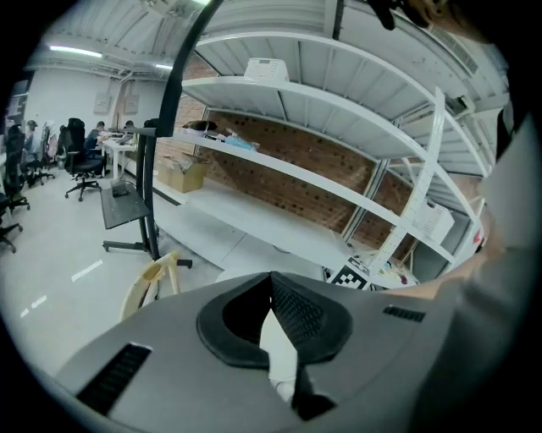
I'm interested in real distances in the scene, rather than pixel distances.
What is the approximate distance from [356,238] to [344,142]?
1035mm

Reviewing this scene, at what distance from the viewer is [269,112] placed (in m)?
0.978

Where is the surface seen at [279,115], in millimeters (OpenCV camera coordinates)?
(96, -885, 994)

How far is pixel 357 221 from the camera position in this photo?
1.156 m

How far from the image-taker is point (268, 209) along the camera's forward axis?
1.198 metres

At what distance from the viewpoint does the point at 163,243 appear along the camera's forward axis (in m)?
1.061

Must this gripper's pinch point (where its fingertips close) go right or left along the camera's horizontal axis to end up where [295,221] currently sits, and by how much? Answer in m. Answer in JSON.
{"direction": "right", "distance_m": 0.242}

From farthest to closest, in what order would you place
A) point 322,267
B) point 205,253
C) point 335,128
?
point 322,267 → point 205,253 → point 335,128

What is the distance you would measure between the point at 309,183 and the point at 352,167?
46.5 cm

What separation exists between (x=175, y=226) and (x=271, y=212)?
973 mm

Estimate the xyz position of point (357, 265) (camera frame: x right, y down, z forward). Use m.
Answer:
(0.172, 0.103, 0.207)

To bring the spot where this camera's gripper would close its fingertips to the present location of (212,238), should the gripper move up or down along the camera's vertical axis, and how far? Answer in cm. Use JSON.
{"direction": "down", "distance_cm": 19.7}

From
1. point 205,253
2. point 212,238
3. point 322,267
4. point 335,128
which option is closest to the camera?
point 335,128

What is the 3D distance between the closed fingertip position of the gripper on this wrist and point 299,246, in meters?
0.729

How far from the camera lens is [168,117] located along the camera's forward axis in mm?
143

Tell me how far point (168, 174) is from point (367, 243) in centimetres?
210.6

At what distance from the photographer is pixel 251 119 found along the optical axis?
1.176 m

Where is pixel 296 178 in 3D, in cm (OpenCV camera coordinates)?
(28.7, -34.6, 125.9)

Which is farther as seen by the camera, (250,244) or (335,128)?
(250,244)

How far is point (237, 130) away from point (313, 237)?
1.334 metres

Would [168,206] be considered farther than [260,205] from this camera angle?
Yes

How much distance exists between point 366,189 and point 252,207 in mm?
1090

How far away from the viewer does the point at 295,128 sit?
111.0 centimetres

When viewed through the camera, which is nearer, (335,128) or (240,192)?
(335,128)

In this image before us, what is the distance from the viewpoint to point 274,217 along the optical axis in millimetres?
1068

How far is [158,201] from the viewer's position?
1658 mm

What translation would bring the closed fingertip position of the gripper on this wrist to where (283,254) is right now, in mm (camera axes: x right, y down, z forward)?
(150, 401, 1217)
